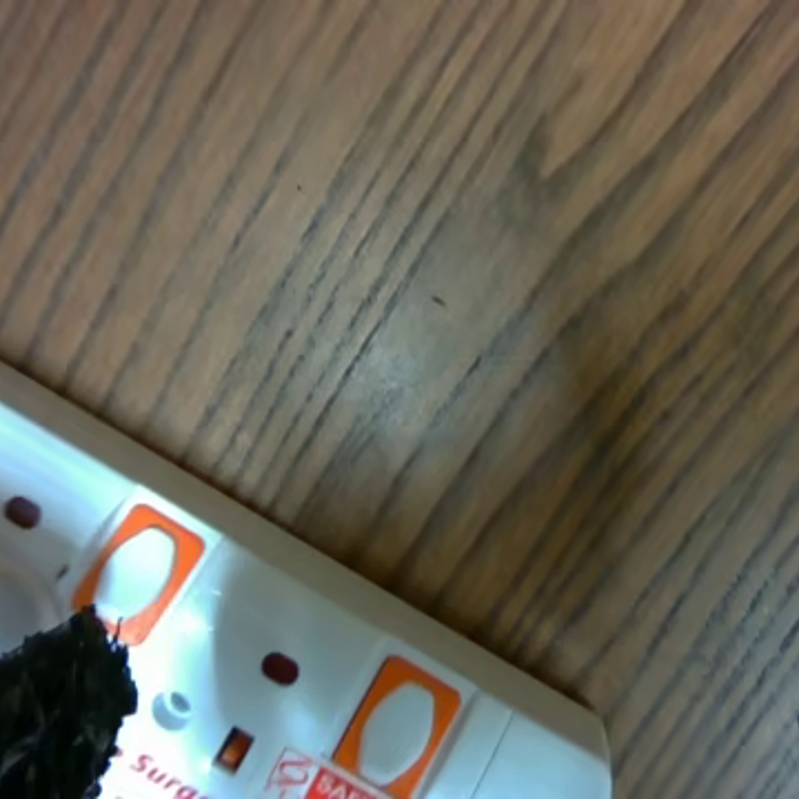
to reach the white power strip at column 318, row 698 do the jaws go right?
no
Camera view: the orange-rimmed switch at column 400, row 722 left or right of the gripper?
left
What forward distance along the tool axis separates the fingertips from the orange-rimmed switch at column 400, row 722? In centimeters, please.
2.0 centimeters
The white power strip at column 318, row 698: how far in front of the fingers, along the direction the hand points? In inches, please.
0.9 inches
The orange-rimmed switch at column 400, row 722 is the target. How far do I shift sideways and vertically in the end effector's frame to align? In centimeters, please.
left 1.5 centimeters / down 3.4 centimeters
